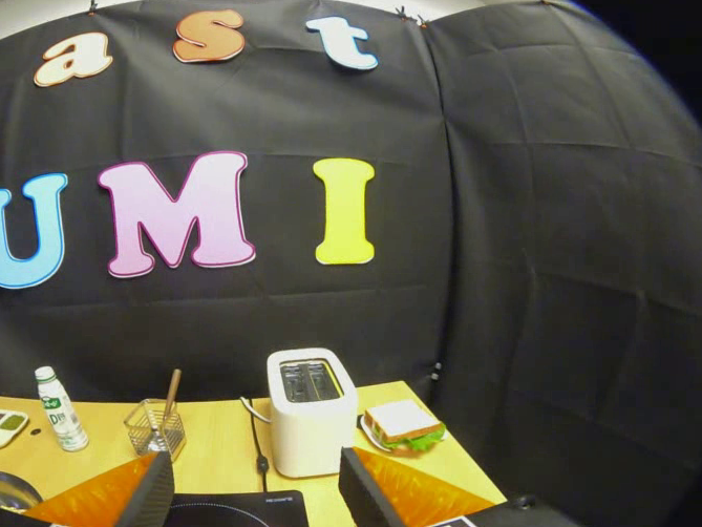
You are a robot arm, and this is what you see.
[INFO] depth at the spot at pixel (x=146, y=376) (cm): 71.3
[INFO] the spot at pixel (x=396, y=447) vs the spot at pixel (x=460, y=425) nearer: spot at pixel (x=396, y=447)
[INFO] the spot at pixel (x=464, y=124) depth (from camera) (cm): 99.9
